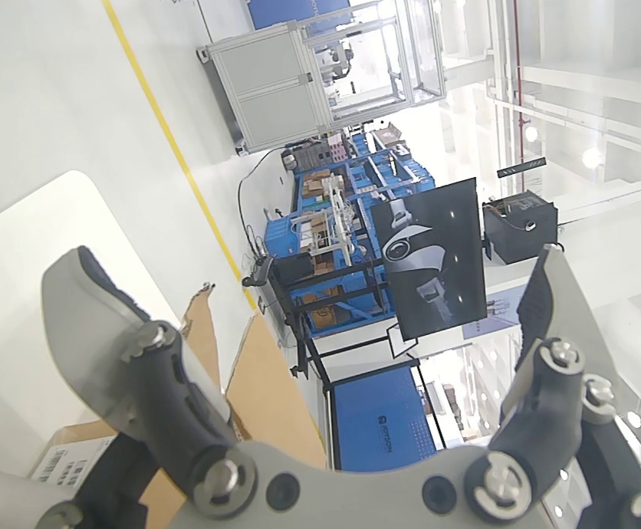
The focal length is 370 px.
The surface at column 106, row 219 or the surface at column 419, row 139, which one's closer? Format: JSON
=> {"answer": "surface at column 106, row 219"}
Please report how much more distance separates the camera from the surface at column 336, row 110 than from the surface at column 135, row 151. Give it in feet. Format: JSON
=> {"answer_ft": 6.4}
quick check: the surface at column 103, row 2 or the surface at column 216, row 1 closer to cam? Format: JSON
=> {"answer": "surface at column 103, row 2"}
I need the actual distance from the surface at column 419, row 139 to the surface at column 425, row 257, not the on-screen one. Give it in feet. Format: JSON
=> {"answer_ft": 18.4}
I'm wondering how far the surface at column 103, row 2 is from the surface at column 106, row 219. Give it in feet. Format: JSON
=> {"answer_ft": 6.3}
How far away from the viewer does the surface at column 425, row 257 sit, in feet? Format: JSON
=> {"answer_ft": 9.2}
